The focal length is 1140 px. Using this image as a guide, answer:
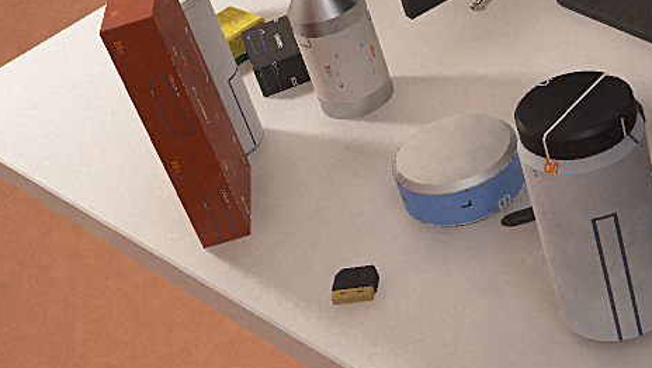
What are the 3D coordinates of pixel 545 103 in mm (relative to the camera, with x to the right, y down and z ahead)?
(108, -40, 557)

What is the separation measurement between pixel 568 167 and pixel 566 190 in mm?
12

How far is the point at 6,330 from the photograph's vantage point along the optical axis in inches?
78.18

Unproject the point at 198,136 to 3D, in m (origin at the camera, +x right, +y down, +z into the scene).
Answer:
(-0.082, -0.030, 0.749)

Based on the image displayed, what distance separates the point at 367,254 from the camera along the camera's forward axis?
2.418 feet

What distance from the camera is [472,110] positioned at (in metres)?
0.83

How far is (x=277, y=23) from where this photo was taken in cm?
98.9

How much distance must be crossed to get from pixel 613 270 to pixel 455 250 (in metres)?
0.15

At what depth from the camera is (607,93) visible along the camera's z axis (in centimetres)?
54.7

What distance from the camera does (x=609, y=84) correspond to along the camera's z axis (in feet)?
1.81

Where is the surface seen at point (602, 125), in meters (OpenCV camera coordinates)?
(0.129, -0.027, 0.528)

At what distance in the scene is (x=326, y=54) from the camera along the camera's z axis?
847 millimetres

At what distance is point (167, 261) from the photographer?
0.81 meters

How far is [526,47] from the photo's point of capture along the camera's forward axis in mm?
884
